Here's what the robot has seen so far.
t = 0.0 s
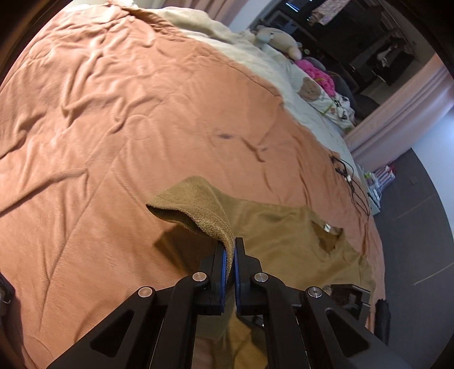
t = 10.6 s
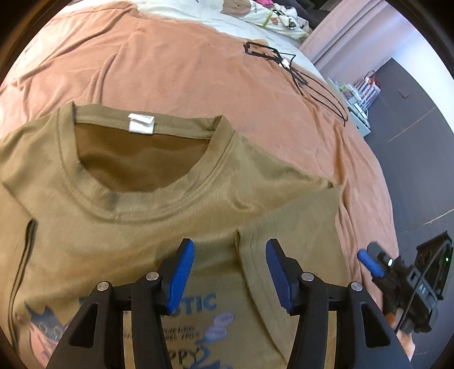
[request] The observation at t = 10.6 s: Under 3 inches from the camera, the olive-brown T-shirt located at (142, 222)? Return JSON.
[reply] {"estimate": false}
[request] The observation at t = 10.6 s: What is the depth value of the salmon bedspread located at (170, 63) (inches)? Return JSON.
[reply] {"estimate_in": 7.1}
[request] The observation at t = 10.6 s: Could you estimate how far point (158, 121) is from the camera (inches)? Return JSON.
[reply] {"estimate_in": 5.7}
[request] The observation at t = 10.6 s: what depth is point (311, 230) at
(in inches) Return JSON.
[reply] {"estimate_in": 7.2}
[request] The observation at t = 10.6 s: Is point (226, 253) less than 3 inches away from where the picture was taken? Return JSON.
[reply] {"estimate": false}
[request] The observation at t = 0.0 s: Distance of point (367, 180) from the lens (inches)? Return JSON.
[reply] {"estimate_in": 48.0}
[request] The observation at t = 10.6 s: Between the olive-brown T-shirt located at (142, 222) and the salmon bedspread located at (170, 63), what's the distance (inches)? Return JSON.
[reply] {"estimate_in": 8.4}
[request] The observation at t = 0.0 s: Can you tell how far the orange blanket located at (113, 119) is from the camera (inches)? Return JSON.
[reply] {"estimate_in": 8.5}
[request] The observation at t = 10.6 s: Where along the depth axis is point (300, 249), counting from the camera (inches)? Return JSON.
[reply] {"estimate_in": 6.8}
